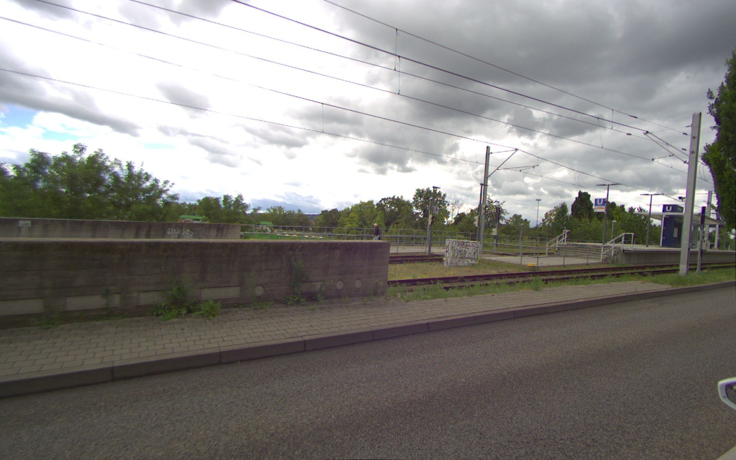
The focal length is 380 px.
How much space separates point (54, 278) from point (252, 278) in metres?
2.47

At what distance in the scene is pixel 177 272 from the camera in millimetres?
5561

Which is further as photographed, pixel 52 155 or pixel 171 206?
pixel 171 206

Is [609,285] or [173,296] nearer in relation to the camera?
[173,296]

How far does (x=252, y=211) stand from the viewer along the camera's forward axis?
28.9 meters

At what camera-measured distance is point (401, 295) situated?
24.3 ft

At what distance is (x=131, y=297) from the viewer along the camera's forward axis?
523 centimetres

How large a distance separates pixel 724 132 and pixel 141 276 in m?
26.9

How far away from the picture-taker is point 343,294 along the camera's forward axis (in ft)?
23.0

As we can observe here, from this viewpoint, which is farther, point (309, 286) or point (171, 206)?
point (171, 206)

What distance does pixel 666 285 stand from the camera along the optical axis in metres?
10.3

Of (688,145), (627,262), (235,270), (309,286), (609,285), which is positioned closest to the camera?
(235,270)

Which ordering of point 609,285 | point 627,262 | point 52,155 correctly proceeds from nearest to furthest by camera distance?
1. point 609,285
2. point 52,155
3. point 627,262

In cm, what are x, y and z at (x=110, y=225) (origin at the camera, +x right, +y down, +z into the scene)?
(-1008, -27, 1462)

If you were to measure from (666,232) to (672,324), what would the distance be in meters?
34.5

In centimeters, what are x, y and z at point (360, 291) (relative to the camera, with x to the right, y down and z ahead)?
(-19, 109, 727)

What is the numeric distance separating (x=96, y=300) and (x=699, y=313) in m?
10.4

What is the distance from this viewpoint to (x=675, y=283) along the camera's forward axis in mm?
10775

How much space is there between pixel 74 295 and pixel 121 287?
0.52m

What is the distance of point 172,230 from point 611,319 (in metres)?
15.7

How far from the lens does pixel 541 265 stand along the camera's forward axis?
1893 centimetres

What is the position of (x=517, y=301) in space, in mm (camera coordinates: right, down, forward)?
(2858, 1280, 7372)

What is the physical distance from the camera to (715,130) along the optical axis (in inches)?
802
